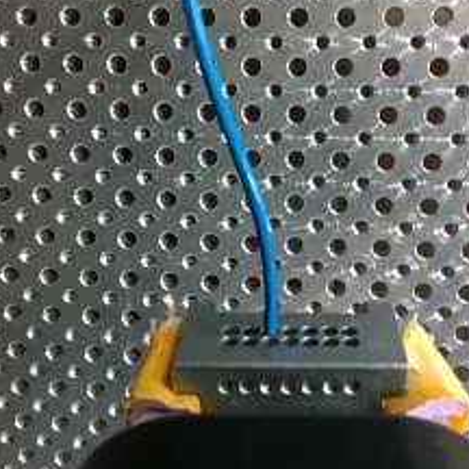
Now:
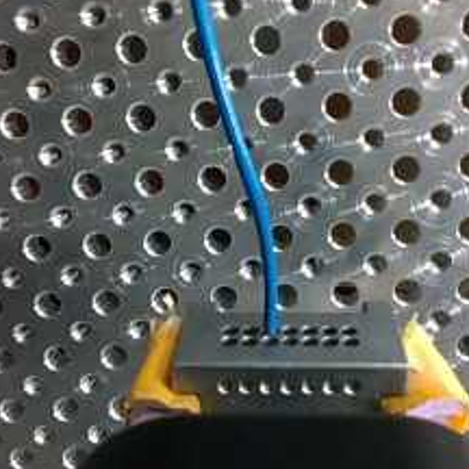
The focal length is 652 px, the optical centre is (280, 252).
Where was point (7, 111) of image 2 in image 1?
[125, 271]
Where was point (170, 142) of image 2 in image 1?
[227, 299]
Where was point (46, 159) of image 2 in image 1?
[146, 302]
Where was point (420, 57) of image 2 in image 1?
[389, 265]
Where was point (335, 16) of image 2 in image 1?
[338, 235]
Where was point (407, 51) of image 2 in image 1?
[381, 260]
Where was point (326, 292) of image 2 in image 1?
hidden
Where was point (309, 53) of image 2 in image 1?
[320, 255]
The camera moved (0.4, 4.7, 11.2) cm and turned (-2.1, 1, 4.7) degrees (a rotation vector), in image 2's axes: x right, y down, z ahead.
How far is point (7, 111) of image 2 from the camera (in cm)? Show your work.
In image 1: (125, 271)
Lens distortion: small
Corrected for the turn = (125, 271) rotated by (2.1, -1, -4.7) degrees = (114, 260)
Disparity in y = 260 - 111 = 149 px
Pixels from centre = 260 - 252 = 8 px
Depth = (focal length * move down - pixels from centre * move ahead) / disparity = (652 * 4.7 - 8 * 11.2) / 149 = (3064.4 - 89.6) / 149 = 2974.8 / 149 = 20.0 cm
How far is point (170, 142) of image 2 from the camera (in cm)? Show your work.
In image 1: (227, 299)
Lens distortion: small
Corrected for the turn = (227, 299) rotated by (2.1, -1, -4.7) degrees = (219, 280)
Disparity in y = 280 - 142 = 138 px
Pixels from centre = 280 - 252 = 28 px
Depth = (focal length * move down - pixels from centre * move ahead) / disparity = (652 * 4.7 - 28 * 11.2) / 138 = (3064.4 - 313.6) / 138 = 2750.8 / 138 = 19.9 cm
